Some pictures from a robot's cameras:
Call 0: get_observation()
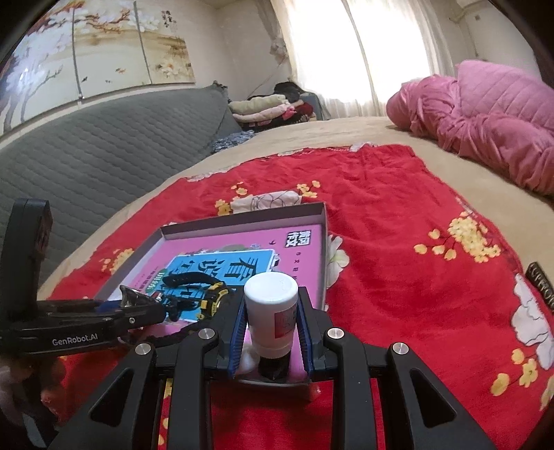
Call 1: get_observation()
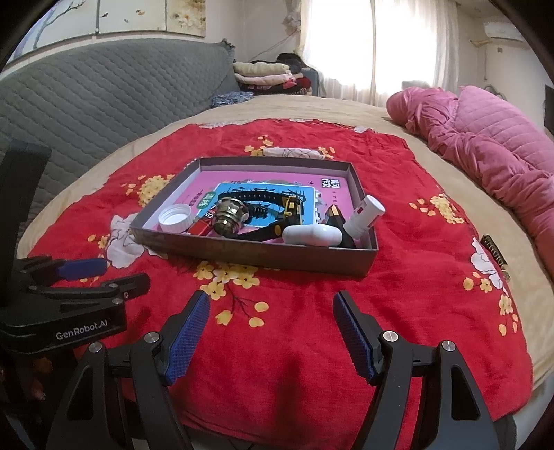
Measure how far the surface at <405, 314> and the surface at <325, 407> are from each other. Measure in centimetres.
11.6
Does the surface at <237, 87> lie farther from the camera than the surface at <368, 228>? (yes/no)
yes
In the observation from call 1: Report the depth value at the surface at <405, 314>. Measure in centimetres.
17.1
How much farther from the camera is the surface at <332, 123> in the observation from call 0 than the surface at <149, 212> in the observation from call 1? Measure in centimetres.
97.9
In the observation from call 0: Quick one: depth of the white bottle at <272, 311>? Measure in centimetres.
9.8
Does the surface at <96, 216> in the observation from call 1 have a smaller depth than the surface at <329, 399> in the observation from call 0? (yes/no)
no
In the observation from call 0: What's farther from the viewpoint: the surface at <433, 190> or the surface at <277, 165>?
surface at <277, 165>
